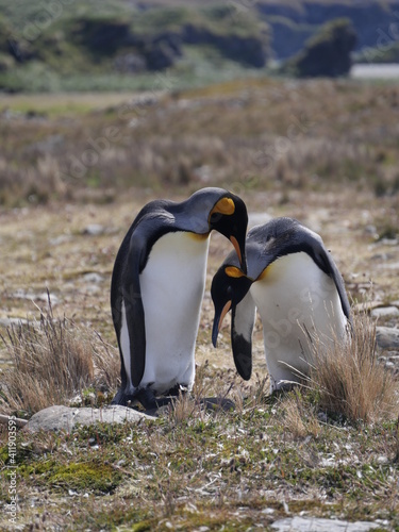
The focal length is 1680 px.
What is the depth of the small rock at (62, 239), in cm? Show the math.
Endpoints: (49, 242), (71, 236)
Real size ≈ 32.0 cm
Size in the image = √((71 − 49)² + (242 − 236)²) = 23 px
Depth = focal length × real size / size in the image = 1680 × 32.0 / 23 = 2337.4 cm
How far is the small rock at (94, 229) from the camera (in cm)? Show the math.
Endpoints: (82, 229), (104, 229)
Real size ≈ 31.5 cm
Size in the image = 104 − 82 = 22 px
Depth = focal length × real size / size in the image = 1680 × 31.5 / 22 = 2405.5 cm
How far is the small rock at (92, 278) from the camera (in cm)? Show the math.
Endpoints: (83, 275), (102, 279)
Real size ≈ 21.1 cm
Size in the image = √((102 − 83)² + (279 − 275)²) = 19 px
Depth = focal length × real size / size in the image = 1680 × 21.1 / 19 = 1865.7 cm
